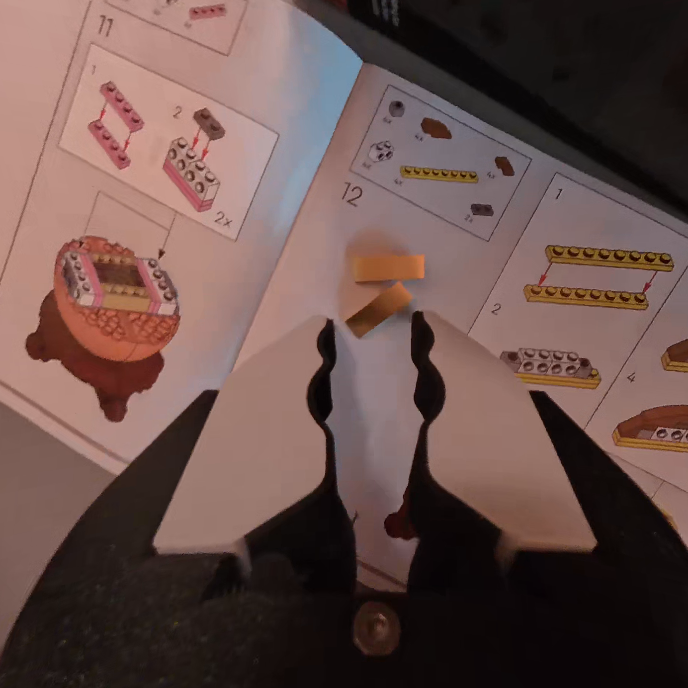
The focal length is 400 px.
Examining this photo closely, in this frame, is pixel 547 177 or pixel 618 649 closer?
pixel 618 649

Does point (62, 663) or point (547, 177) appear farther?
point (547, 177)

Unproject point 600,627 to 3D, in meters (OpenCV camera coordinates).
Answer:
(0.034, 0.037, 0.049)

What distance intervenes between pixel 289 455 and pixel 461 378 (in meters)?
0.044

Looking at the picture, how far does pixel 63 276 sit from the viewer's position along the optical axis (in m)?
0.164

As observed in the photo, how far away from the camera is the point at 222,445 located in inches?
3.19

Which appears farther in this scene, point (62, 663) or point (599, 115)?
point (599, 115)

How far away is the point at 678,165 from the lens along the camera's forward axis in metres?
0.104

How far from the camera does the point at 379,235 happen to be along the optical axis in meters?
0.144

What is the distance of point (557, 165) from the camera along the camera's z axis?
13.0 cm

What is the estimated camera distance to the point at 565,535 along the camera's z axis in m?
0.060

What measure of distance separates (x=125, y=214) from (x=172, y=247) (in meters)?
0.022

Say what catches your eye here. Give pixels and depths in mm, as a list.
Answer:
- open instruction booklet (192,194): 145 mm

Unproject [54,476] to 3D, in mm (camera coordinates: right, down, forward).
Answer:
(-120, 56, 180)

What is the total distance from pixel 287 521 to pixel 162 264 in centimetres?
11.8

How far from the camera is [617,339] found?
0.135 m

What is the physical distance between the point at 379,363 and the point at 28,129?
0.155m

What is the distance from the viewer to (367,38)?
13.6 cm
